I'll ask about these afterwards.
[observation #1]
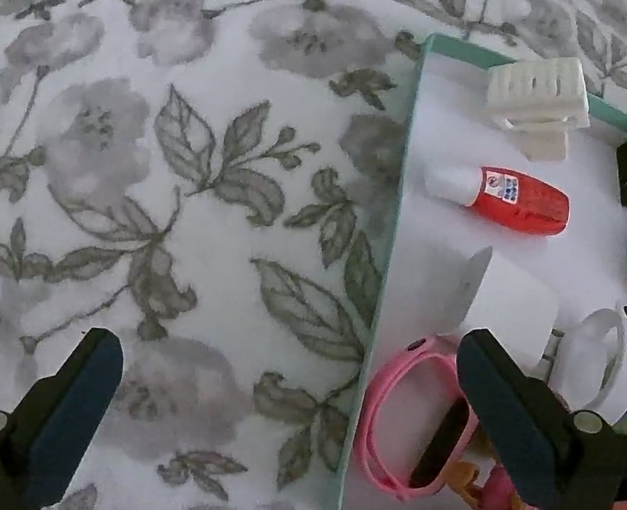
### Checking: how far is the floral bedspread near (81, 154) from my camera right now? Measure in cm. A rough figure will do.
18 centimetres.

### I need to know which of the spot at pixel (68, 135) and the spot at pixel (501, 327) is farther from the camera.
The spot at pixel (68, 135).

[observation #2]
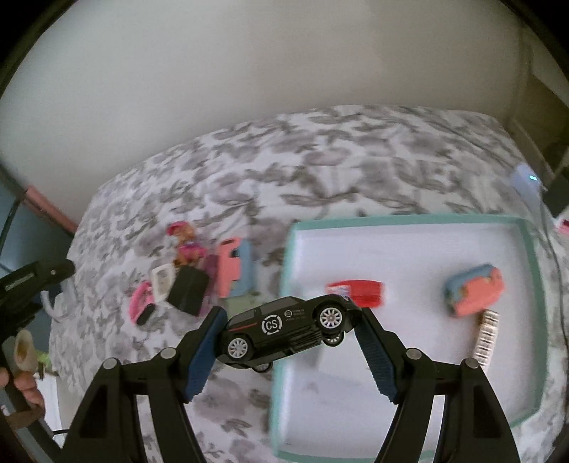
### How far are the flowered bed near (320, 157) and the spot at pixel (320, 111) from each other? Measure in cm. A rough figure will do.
14 centimetres.

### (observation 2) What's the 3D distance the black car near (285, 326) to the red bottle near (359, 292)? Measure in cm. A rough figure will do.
11 centimetres.

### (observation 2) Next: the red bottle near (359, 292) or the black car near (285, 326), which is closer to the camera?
The black car.

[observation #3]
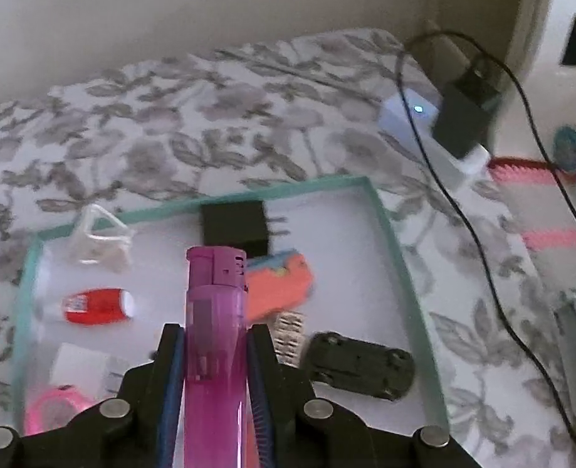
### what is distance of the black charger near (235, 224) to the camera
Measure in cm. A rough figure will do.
29 centimetres.

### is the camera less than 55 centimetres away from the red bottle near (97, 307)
Yep.

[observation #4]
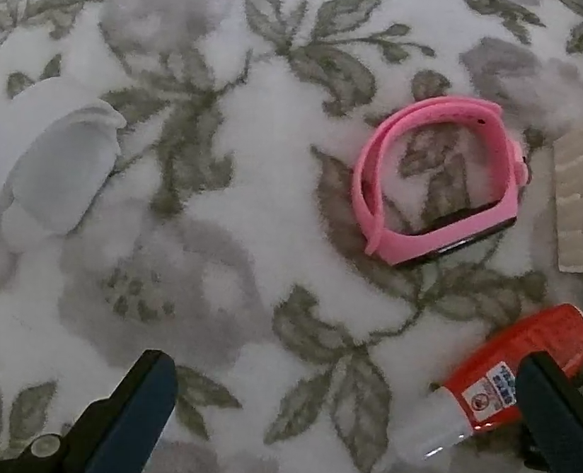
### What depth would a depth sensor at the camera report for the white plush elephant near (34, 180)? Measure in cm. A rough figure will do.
14 centimetres.

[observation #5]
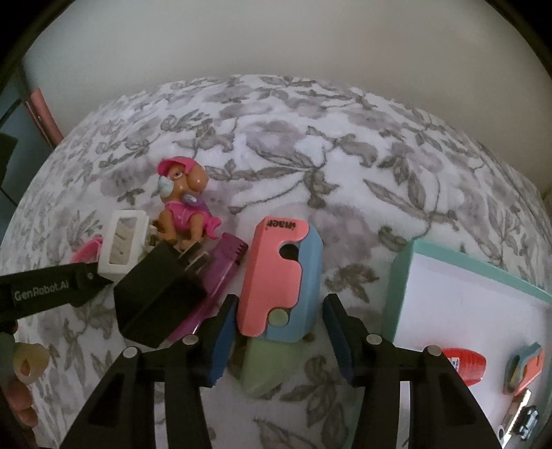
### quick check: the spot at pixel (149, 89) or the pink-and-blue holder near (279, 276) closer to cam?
The pink-and-blue holder near (279, 276).

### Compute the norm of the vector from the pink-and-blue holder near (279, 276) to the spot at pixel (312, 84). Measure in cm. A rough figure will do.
30 centimetres.

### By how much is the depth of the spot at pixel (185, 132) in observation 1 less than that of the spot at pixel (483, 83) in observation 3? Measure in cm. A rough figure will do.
9 centimetres.

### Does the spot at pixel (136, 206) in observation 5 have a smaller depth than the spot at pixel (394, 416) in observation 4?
Nope.

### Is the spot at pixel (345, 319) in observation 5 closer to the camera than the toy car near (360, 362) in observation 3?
Yep.

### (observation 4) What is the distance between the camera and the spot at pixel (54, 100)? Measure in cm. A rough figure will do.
11 centimetres.

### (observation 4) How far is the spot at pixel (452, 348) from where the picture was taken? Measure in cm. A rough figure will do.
14 centimetres.

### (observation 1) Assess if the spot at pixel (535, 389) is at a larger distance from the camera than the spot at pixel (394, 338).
Nope.

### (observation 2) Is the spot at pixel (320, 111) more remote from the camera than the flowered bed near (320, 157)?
Yep.

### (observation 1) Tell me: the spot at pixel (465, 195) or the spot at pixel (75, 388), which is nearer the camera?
The spot at pixel (75, 388).

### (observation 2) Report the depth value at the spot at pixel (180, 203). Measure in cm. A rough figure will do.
34 centimetres.

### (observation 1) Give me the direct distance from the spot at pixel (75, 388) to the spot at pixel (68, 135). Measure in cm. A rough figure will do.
15 centimetres.

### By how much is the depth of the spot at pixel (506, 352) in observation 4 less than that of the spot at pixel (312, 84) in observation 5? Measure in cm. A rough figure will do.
14 centimetres.

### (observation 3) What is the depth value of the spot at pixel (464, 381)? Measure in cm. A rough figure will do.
25 centimetres.

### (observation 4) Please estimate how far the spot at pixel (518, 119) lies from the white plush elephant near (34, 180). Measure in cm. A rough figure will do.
18 centimetres.

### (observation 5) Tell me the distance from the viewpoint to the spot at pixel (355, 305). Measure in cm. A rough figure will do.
12 centimetres.

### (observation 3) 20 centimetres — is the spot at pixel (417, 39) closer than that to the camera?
Nope.

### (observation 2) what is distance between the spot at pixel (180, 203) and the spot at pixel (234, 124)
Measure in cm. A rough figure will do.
24 centimetres.

